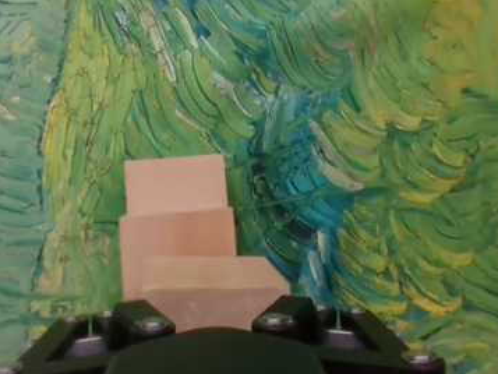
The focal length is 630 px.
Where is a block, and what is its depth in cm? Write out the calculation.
Location: (179, 233)
Endpoints: (121, 258), (234, 248)
Size in pixels = √((234 - 121)² + (258 - 248)²) = 113 px
Real size ≈ 5.6 cm
Depth = focal length · real size / size in pixels = 630 · 5.6 / 113 = 31.2 cm
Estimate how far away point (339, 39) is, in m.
0.451
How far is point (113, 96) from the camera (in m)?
0.435
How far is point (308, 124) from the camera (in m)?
0.448
